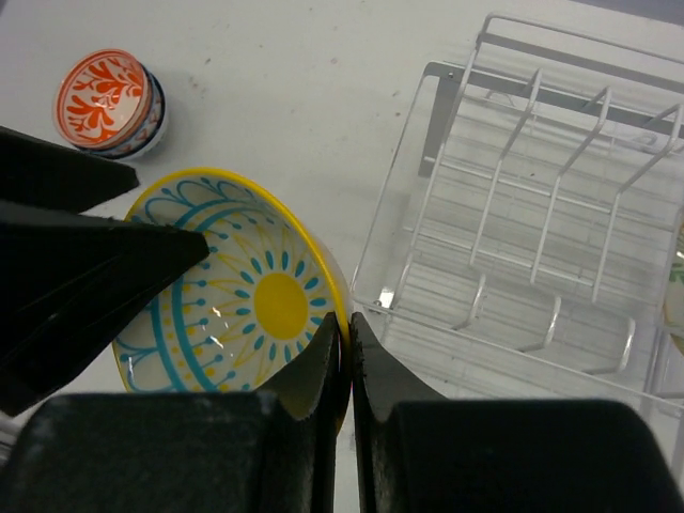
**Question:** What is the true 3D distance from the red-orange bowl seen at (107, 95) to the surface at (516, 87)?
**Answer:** approx. 463 millimeters

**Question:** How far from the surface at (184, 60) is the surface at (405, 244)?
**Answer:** approx. 374 millimeters

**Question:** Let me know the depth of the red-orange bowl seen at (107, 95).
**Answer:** approx. 491 millimeters

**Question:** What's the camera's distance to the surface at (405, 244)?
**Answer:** approx. 484 millimeters

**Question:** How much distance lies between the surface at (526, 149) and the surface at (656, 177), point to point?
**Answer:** approx. 150 millimeters

